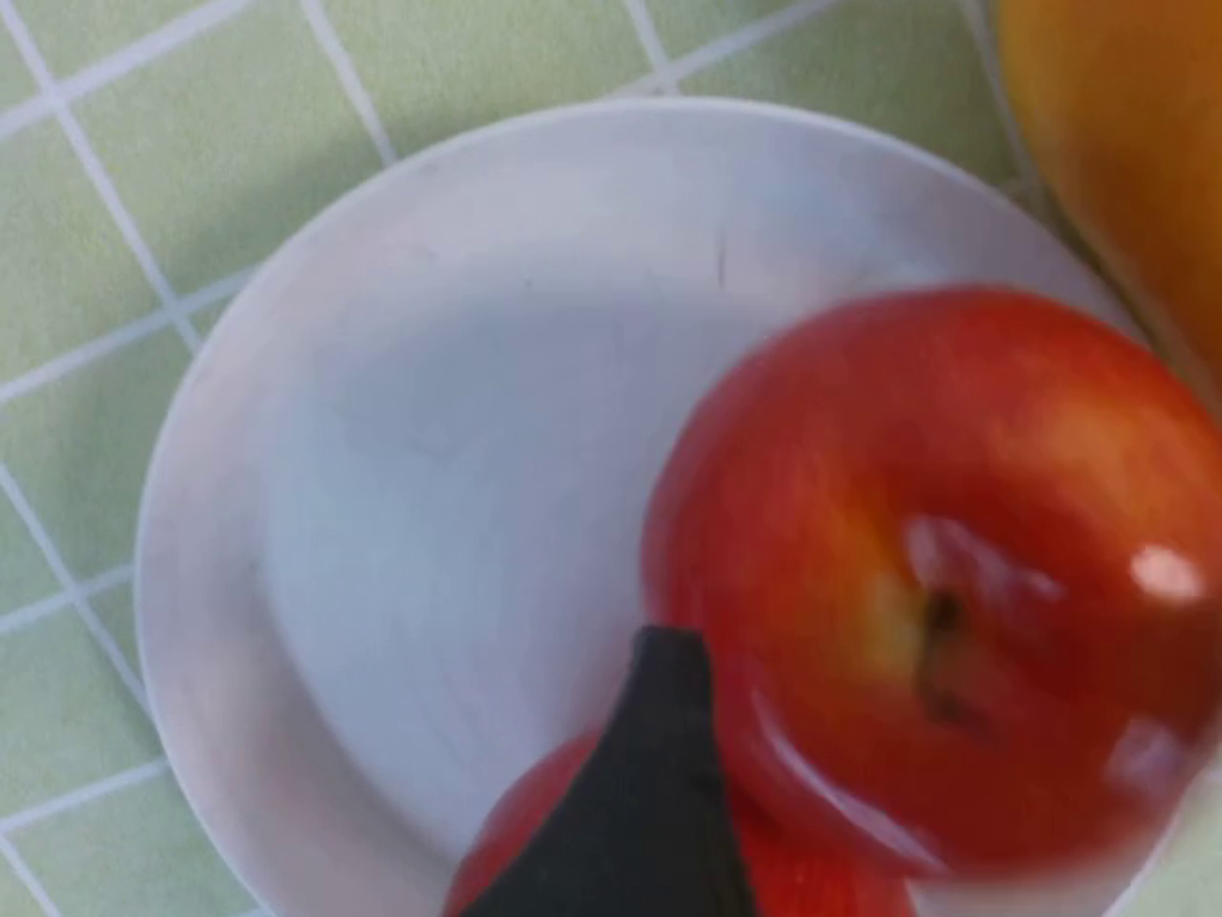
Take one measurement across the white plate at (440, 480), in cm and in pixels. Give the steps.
True size ≈ 16.6 cm
Opposite edges: (163, 740), (893, 139)
Size in pixels = √((893 - 163)² + (740 - 139)²) = 946 px
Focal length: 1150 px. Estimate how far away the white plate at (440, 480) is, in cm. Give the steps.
Distance from the camera = focal length · true size / size in pixels = 1150 · 16.6 / 946 = 20.2 cm
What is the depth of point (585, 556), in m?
0.219
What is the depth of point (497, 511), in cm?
21.7
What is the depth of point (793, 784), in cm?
15.2
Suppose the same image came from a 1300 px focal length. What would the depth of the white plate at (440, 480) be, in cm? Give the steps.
Distance from the camera = focal length · true size / size in pixels = 1300 · 16.6 / 946 = 22.8 cm
